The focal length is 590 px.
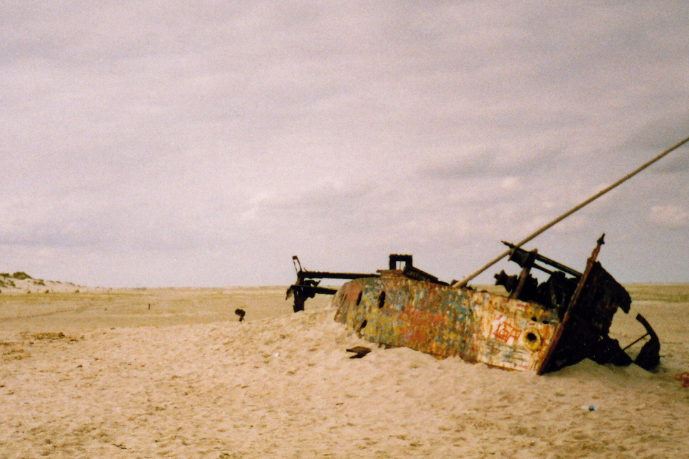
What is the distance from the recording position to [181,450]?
6.38m

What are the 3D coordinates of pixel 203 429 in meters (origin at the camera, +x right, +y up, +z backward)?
(-1.81, -2.57, -7.27)

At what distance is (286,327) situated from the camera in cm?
1296

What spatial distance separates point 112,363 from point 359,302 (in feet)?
17.4

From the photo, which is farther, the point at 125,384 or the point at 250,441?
the point at 125,384

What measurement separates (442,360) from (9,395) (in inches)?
273

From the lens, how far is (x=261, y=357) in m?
11.5

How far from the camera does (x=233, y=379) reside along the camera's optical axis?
10226 mm

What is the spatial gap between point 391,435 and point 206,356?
629 cm

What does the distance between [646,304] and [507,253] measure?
28.4 metres

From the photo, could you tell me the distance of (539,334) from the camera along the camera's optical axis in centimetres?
913

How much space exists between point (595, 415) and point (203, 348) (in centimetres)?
821

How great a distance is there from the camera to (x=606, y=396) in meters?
8.42

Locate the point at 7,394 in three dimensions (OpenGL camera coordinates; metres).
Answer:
(-5.36, -2.63, -8.81)

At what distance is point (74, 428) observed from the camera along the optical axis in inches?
278

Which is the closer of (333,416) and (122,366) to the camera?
(333,416)

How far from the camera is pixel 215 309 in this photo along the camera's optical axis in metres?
30.7

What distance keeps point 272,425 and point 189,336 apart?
24.6ft

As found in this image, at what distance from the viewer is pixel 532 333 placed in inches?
361

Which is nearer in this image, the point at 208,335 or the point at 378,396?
the point at 378,396

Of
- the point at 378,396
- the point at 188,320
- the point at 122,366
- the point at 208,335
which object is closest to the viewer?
the point at 378,396

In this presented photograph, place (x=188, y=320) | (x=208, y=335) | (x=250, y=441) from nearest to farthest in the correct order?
(x=250, y=441)
(x=208, y=335)
(x=188, y=320)

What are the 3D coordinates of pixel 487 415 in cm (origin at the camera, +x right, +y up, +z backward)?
(181, -240, -755)
